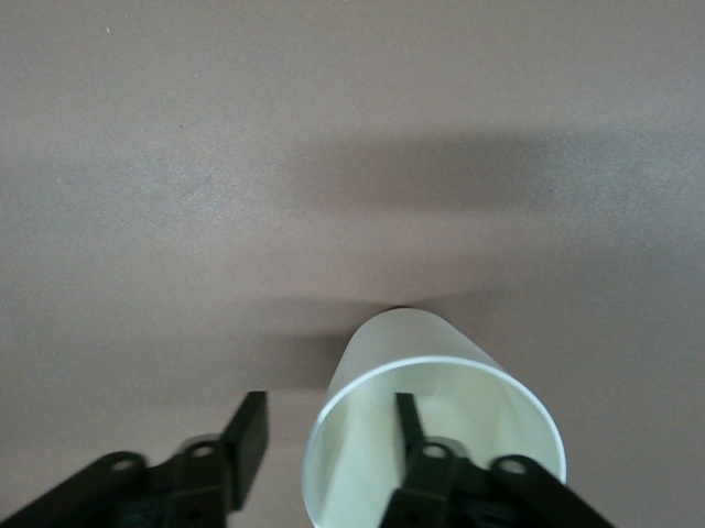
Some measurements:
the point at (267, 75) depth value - 0.180 metres
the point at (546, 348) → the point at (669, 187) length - 0.090 metres
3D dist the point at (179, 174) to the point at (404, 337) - 0.123 metres
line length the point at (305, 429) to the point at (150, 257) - 0.111 metres
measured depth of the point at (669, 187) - 0.188 metres
